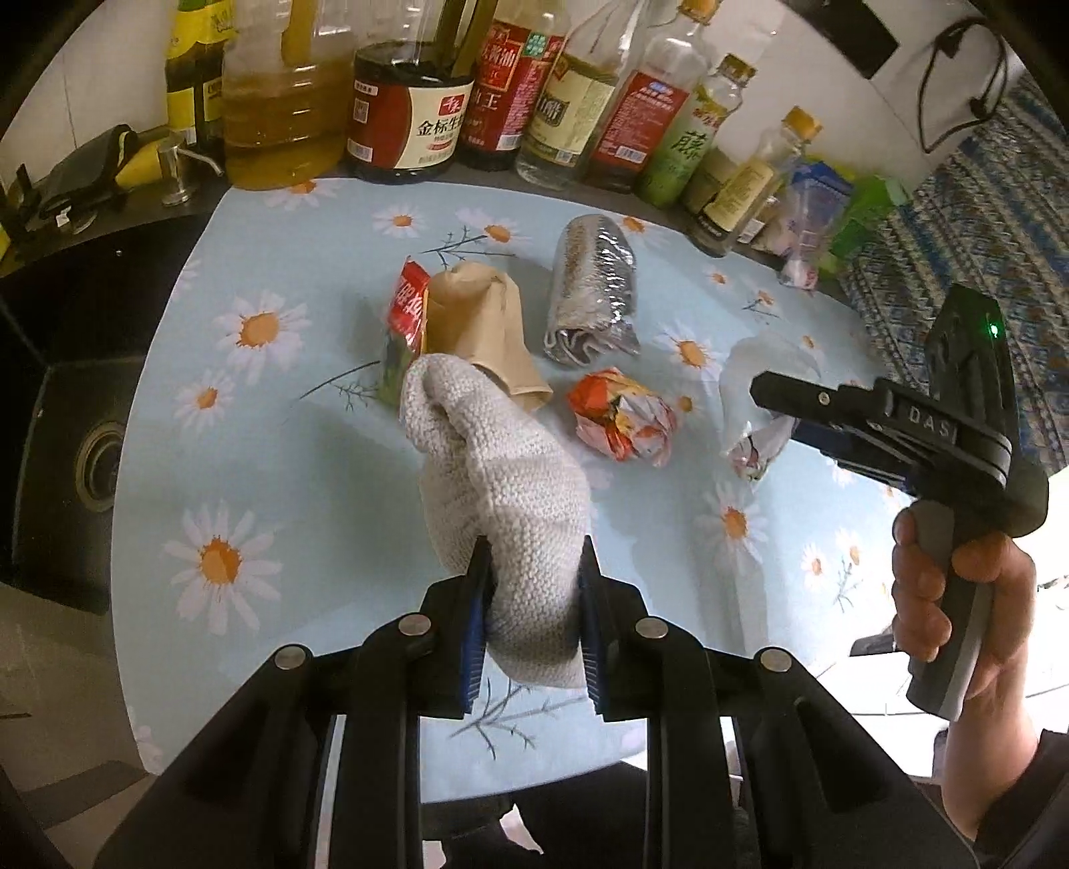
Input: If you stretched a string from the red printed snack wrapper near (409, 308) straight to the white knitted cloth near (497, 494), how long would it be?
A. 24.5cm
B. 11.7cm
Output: B
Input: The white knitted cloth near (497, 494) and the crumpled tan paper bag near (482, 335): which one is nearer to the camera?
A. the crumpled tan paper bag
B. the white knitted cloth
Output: B
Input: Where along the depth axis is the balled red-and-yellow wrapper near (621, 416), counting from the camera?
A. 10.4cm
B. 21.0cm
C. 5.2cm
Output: B
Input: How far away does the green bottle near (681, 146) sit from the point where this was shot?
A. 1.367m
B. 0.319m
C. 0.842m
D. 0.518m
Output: B
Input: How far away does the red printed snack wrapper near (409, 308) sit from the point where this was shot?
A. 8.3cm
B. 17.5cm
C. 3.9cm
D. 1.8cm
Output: B
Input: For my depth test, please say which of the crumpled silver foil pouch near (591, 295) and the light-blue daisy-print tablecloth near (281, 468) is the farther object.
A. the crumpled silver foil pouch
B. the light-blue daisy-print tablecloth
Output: A
